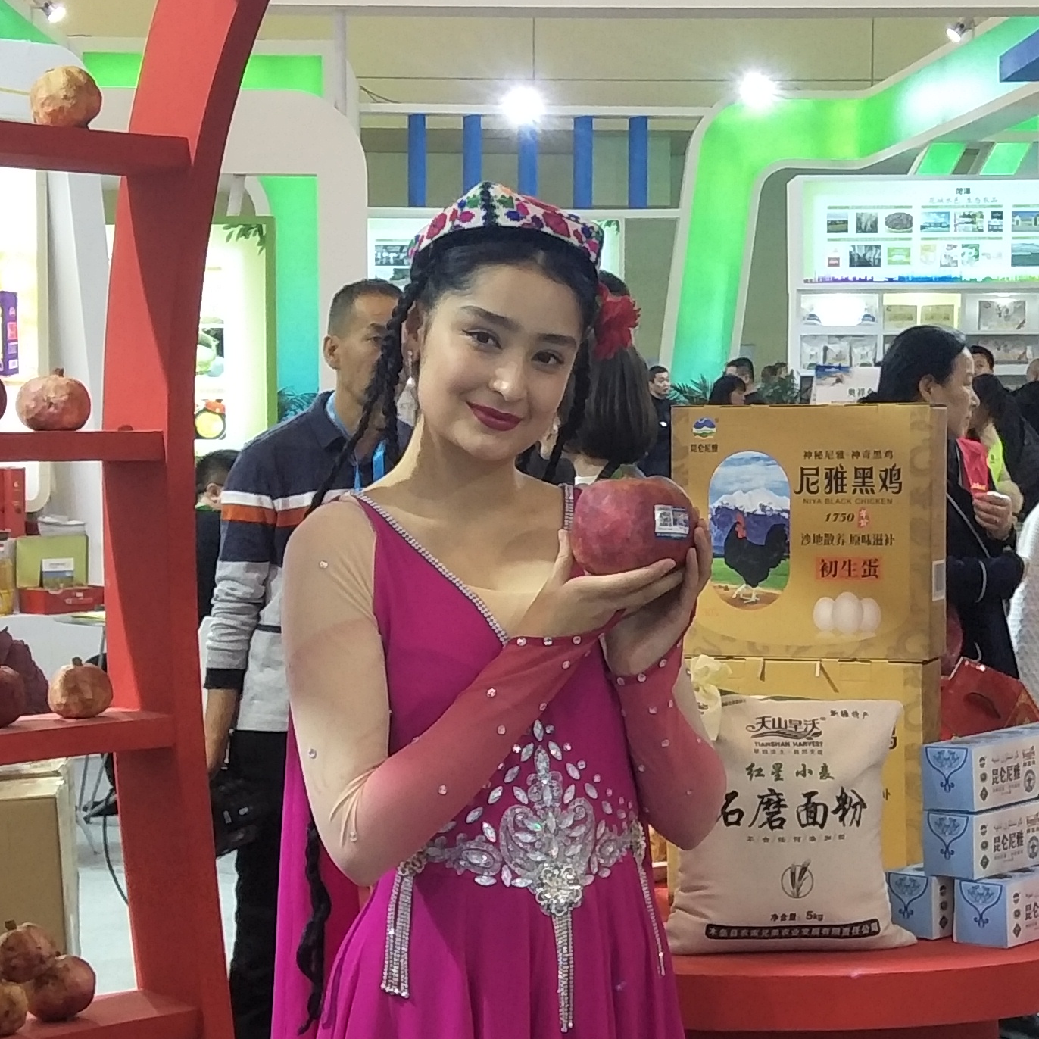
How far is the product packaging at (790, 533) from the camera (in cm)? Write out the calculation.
Edge pixels: (670, 472), (941, 472)
True span: about 30.8 cm
Apparent span = 941 - 670 = 271 px
Focal length: about 2420 px
Distance = focal length * true span / apparent span = 2420 * 30.8 / 271 = 275.0 cm
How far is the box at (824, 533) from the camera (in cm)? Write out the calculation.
Edge pixels: (671, 473), (941, 473)
True span: about 30.7 cm
Apparent span = 941 - 671 = 270 px
Distance = focal length * true span / apparent span = 2420 * 30.7 / 270 = 275.2 cm
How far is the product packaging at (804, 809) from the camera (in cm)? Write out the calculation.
Edge pixels: (787, 699), (787, 946)
True span: about 26.1 cm
Apparent span = 946 - 699 = 247 px
Distance = focal length * true span / apparent span = 2420 * 26.1 / 247 = 255.7 cm
